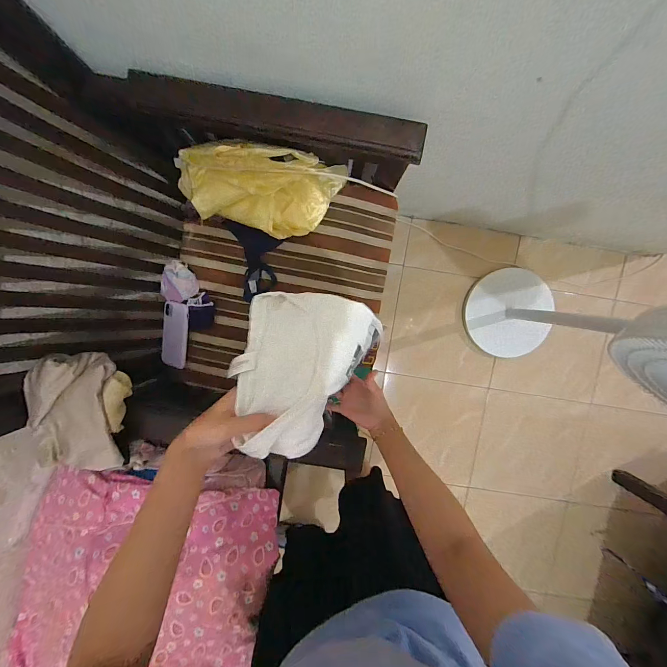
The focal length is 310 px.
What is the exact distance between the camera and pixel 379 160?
68.5 centimetres

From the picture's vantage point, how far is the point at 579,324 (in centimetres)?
102.4

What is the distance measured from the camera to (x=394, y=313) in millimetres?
1165

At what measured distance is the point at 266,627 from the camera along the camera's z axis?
674 mm

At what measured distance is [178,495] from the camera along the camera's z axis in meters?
0.32

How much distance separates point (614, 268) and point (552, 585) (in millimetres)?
1227

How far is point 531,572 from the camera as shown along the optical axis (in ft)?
4.00

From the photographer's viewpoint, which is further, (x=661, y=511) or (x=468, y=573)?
(x=661, y=511)

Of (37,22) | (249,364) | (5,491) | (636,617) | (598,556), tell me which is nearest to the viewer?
(249,364)

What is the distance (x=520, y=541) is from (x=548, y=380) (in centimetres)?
67.7

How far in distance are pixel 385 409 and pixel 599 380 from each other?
1.04m

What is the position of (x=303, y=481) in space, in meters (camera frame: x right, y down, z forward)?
(-0.123, 0.602, 1.253)

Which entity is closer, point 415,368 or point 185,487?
point 185,487

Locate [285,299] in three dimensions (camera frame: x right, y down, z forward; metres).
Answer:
(-0.058, -0.042, 0.375)

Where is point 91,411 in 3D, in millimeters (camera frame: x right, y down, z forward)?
(-404, 130, 514)

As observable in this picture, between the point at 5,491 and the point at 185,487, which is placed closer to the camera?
the point at 185,487

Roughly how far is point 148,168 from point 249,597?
2.922 ft

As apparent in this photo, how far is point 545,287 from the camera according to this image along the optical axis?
1.12 metres

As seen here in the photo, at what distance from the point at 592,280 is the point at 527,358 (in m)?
0.39

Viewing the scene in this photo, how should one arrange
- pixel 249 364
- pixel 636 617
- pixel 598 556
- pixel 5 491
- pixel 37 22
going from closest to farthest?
pixel 249 364
pixel 37 22
pixel 5 491
pixel 636 617
pixel 598 556

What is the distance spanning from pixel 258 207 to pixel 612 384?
1300 mm

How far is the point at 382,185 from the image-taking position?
2.341ft

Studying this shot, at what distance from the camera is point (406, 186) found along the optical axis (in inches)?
41.52
